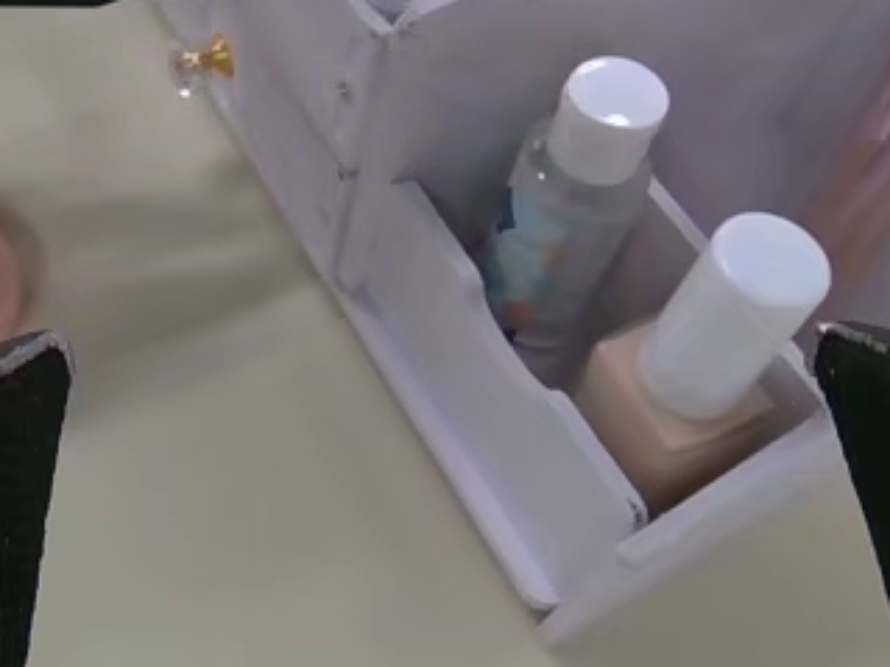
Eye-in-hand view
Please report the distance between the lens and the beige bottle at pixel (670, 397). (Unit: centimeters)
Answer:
23.7 centimeters.
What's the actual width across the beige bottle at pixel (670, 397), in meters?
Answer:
0.033 meters.
